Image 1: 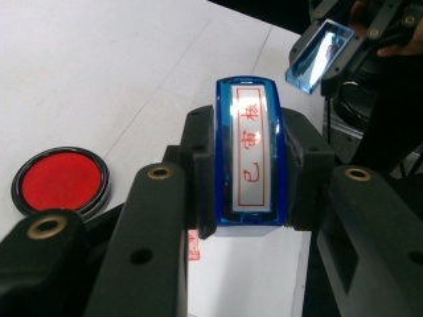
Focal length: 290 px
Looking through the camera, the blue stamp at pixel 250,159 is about 0.097 m away.
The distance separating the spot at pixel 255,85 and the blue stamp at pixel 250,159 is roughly 0.029 m.
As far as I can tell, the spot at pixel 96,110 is 0.294 m from the camera.
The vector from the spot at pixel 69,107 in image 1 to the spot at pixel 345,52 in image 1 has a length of 0.252 m.
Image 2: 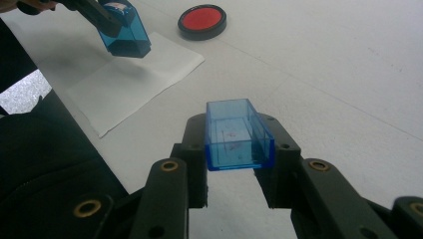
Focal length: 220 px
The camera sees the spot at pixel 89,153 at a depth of 0.223 m.
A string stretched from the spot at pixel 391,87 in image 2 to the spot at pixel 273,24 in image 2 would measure 0.157 m.
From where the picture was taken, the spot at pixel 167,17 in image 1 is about 0.422 m away.
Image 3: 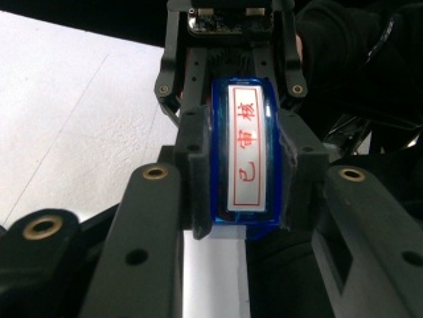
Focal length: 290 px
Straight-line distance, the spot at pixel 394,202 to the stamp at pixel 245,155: 0.046 m.
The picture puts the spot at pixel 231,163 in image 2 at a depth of 0.079 m.
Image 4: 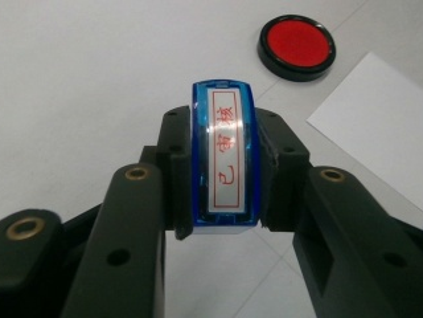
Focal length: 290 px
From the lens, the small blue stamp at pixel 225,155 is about 0.100 m away.
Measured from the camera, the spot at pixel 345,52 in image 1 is 0.187 m away.
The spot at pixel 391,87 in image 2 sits 0.209 m from the camera.
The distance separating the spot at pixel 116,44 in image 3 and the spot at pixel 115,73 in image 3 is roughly 0.088 m.
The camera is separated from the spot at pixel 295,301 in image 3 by 0.236 m.
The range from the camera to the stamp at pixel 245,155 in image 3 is 0.097 m.
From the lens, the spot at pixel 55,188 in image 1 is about 0.225 m away.
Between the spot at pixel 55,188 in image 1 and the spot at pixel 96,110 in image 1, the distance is 0.100 m.
